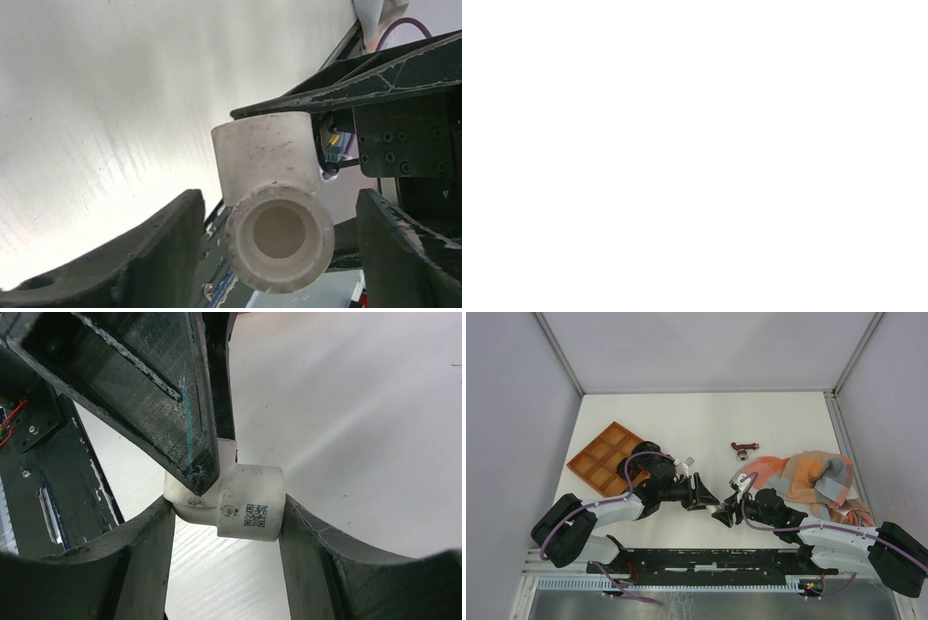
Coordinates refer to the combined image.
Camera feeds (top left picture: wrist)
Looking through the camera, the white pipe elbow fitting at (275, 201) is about 5.3 in away.
